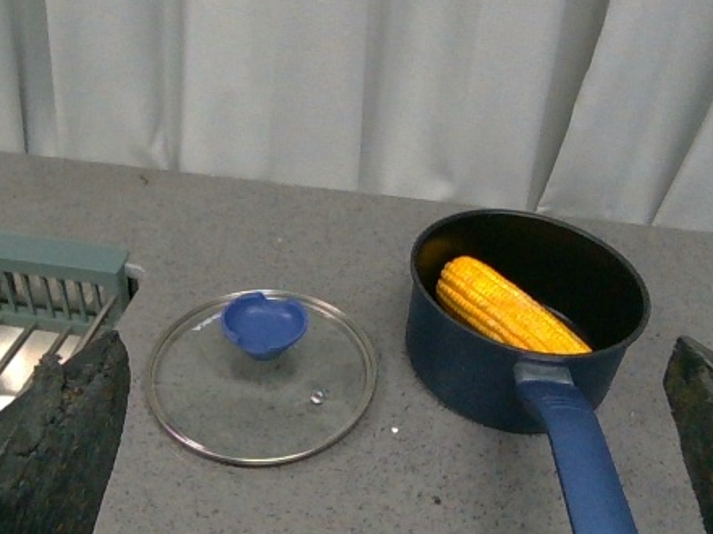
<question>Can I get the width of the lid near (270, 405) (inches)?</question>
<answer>Approx. 6.5 in</answer>
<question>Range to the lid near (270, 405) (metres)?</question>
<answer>Approx. 0.457 m</answer>
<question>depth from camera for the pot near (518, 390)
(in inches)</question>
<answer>Approx. 15.3 in</answer>
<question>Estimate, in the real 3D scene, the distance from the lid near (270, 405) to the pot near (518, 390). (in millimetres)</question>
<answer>Approx. 172 mm</answer>
